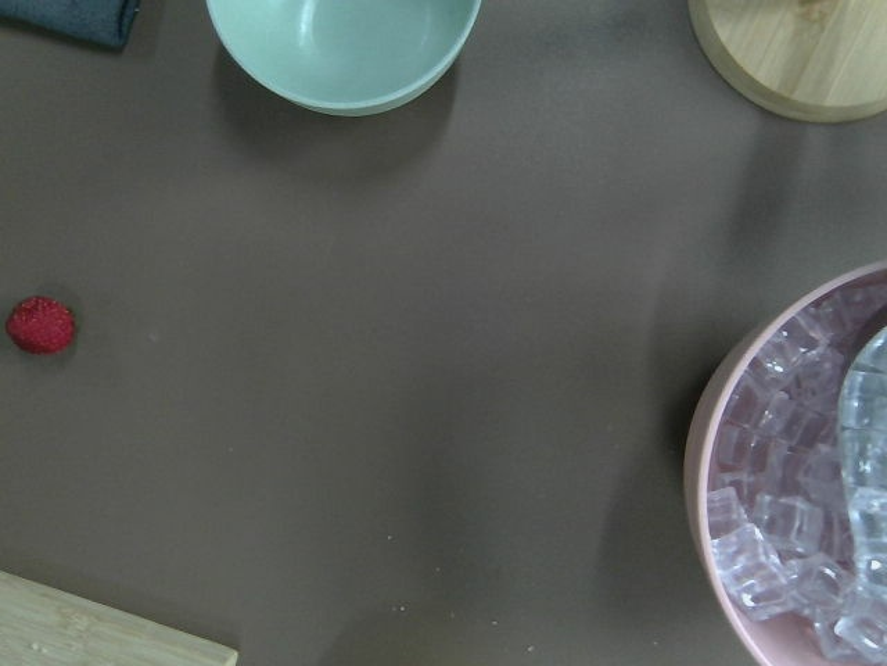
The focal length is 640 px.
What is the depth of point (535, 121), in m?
0.35
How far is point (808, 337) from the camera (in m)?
0.28
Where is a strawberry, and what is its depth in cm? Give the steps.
Position in the image: (42, 322)
Opposite edges: (29, 351), (54, 300)
Size in pixels = √((54 - 29)² + (351 - 300)²) = 57 px
Actual size ≈ 2.9 cm
Depth = focal length × actual size / size in pixels = 640 × 2.9 / 57 = 32.6 cm
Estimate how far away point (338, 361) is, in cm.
35.5
